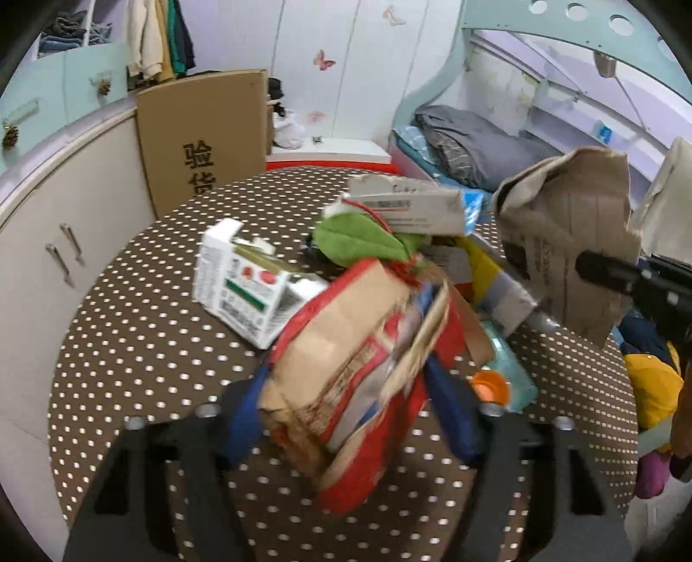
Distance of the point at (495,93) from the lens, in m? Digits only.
1.30
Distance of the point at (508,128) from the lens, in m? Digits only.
1.53
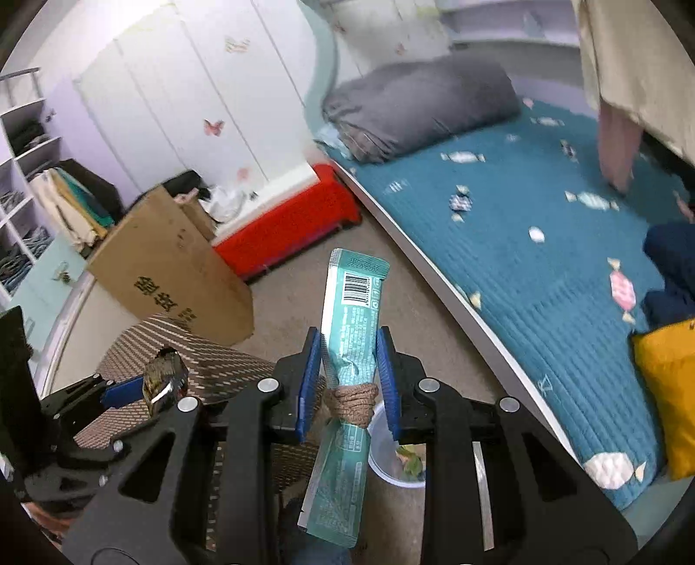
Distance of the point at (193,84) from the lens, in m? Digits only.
1.05
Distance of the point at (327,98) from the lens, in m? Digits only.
1.30
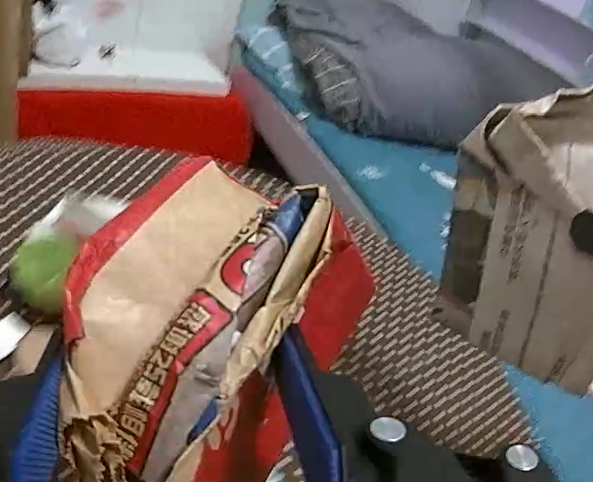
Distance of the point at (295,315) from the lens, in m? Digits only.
0.12
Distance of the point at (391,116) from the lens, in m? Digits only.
1.33
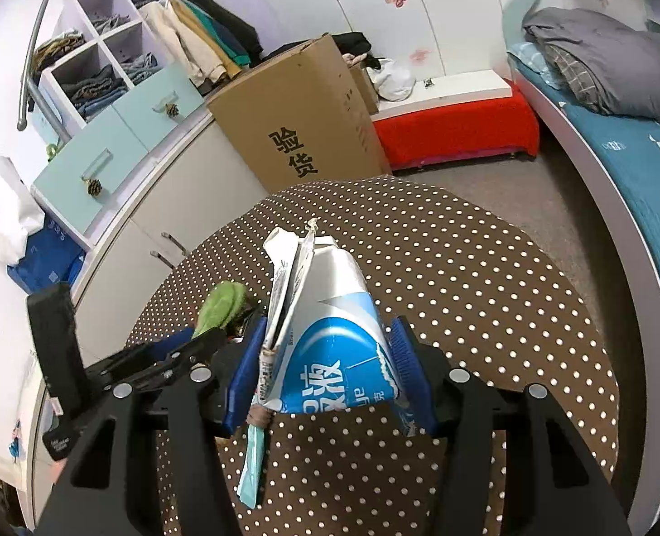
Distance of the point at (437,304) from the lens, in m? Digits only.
0.19
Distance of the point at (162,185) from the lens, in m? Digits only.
0.72
